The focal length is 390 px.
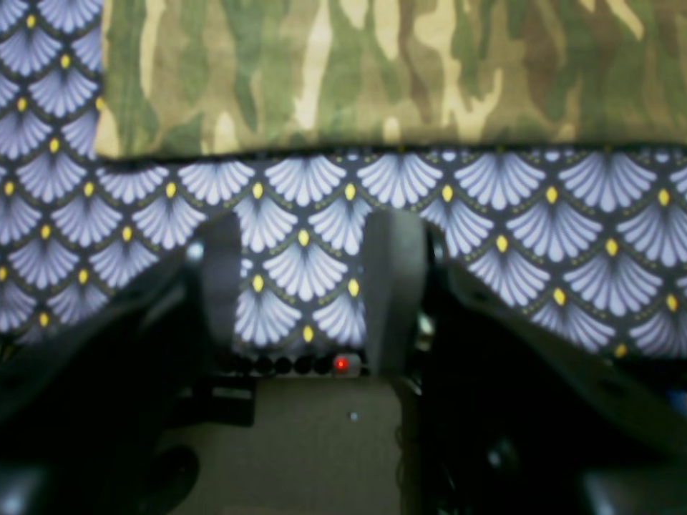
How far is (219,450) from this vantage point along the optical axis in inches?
36.86

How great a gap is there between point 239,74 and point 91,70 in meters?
0.07

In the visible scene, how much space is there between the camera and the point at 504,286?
6.18 inches

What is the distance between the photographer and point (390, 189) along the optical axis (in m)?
0.16

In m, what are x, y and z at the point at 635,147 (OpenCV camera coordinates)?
(0.112, -0.042, 0.160)

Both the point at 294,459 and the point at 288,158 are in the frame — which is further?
the point at 294,459

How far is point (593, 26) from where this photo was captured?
15.7 cm

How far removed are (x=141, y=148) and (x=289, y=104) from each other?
6.6cm

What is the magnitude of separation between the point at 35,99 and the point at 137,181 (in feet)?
0.22

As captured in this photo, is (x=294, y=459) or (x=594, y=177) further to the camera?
(x=294, y=459)

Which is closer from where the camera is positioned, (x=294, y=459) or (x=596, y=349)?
(x=596, y=349)

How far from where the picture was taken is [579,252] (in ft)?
0.52

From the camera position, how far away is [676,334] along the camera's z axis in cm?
15.4

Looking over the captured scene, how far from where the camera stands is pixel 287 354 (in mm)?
156

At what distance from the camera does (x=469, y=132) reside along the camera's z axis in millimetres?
155

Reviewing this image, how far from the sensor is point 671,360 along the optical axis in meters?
0.16

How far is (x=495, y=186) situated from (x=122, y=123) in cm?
15.8

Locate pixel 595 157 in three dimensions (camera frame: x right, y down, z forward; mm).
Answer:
(97, -39, 160)

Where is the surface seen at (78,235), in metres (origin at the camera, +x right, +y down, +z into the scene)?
(-0.118, -0.010, 0.163)

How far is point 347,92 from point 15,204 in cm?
15.7

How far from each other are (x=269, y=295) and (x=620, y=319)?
0.441ft
